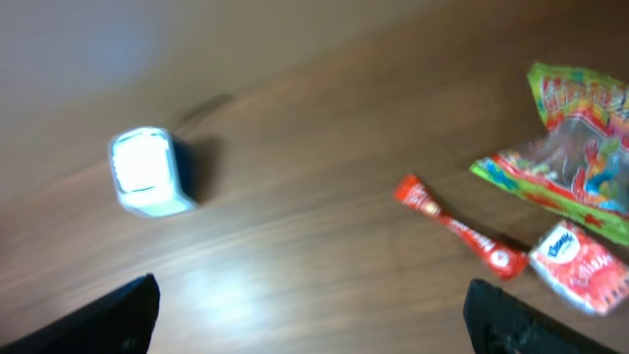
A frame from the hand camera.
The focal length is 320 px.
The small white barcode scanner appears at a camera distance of 47.4 cm.
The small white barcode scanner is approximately 11.7 cm in width.
